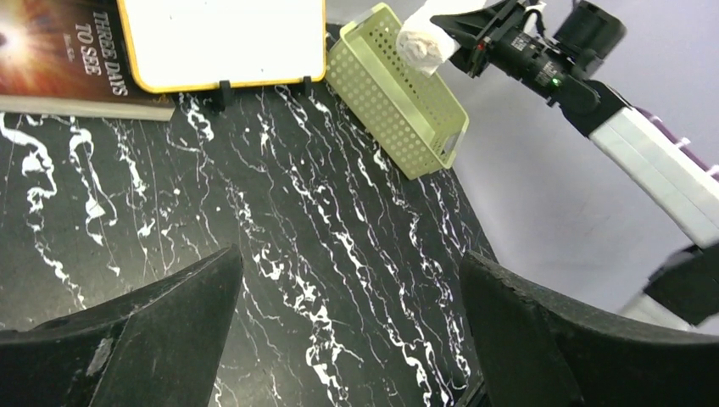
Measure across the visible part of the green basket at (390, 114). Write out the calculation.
Real size ≈ 29.5 cm
Opposite edges: (345, 25), (448, 167)
Size in pixels = √((448 − 345)² + (167 − 25)²) = 175 px
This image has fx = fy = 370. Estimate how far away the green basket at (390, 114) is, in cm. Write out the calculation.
Distance from the camera = focal length × real size ÷ size in pixels = 370 × 29.5 ÷ 175 = 62.4 cm
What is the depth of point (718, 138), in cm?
57.7
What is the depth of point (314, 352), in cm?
44.6
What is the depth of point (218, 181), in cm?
43.9
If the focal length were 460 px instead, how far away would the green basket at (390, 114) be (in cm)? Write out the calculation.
Distance from the camera = focal length × real size ÷ size in pixels = 460 × 29.5 ÷ 175 = 77.5 cm
